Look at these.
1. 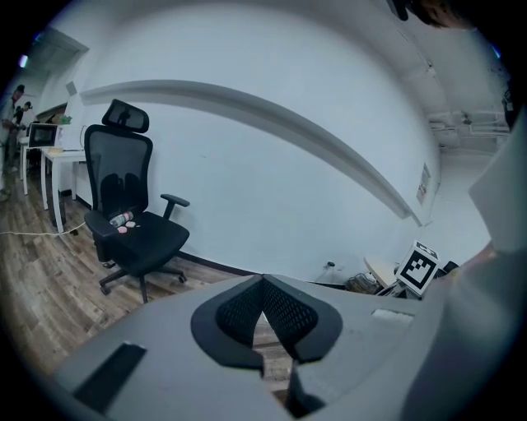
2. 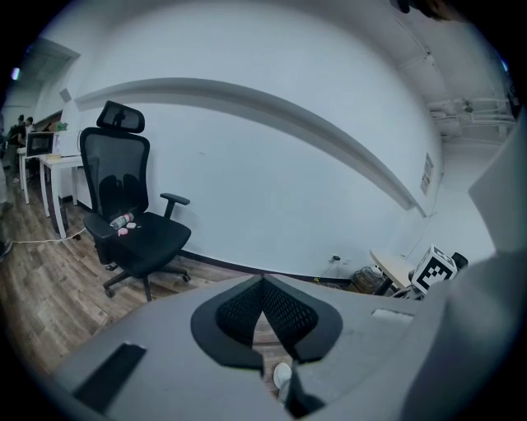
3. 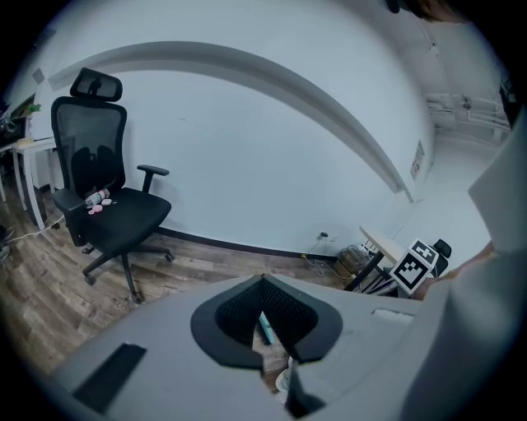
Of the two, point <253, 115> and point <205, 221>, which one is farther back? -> Point <205, 221>.
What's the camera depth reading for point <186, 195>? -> 887 mm.
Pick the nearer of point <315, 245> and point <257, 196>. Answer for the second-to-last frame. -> Point <257, 196>.
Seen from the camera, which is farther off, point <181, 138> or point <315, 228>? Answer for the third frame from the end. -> Point <315, 228>.
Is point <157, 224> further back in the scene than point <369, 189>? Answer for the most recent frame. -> No.
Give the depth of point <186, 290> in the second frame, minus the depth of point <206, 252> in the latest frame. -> -249 mm.
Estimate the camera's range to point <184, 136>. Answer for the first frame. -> 793 mm.
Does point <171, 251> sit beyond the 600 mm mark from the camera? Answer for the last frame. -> Yes.
